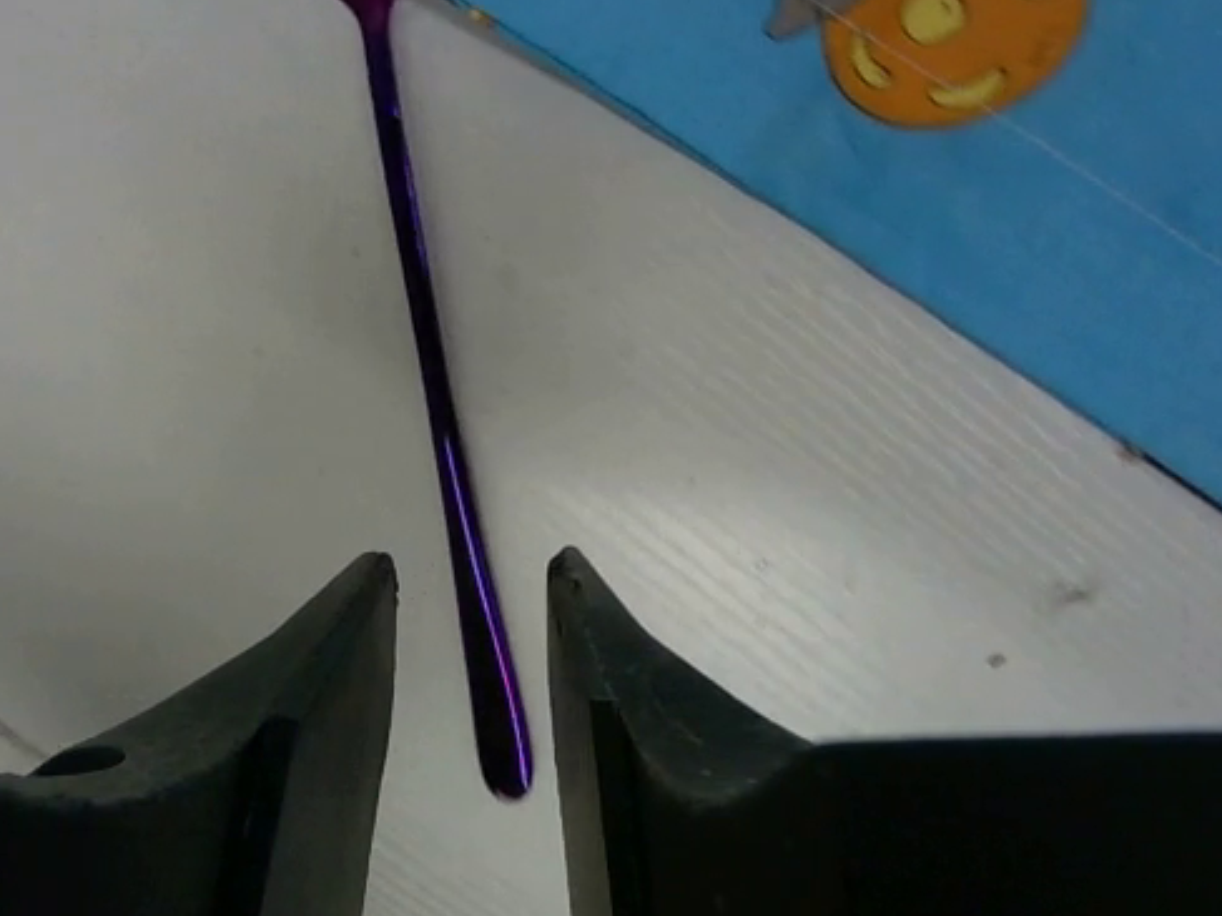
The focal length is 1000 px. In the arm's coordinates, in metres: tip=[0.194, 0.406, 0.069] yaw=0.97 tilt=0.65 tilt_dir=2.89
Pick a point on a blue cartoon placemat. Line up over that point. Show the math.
Blue cartoon placemat: pixel (997, 58)
Going straight down, the gripper lands at: (530, 490)
Error right in the image ≈ 0.072 m
Error up in the image ≈ 0.074 m
Image right, in the arm's axes = (cos(yaw), sin(yaw)) = (cos(0.97), sin(0.97)) = (0.565, 0.825)
Image up, in the arm's axes = (-sin(yaw), cos(yaw)) = (-0.825, 0.565)
Move = error right × image right + error up × image up = 0.072 × (0.565, 0.825) + 0.074 × (-0.825, 0.565) = (-0.020, 0.101) m
Goal = tip + move = (0.194, 0.406) + (-0.020, 0.101) = (0.174, 0.507) m
Length of the move = √((-0.020)² + 0.101²) = 0.103 m
Lined up before the move (within 0.02 m)? 0.103 ≥ 0.02, so no
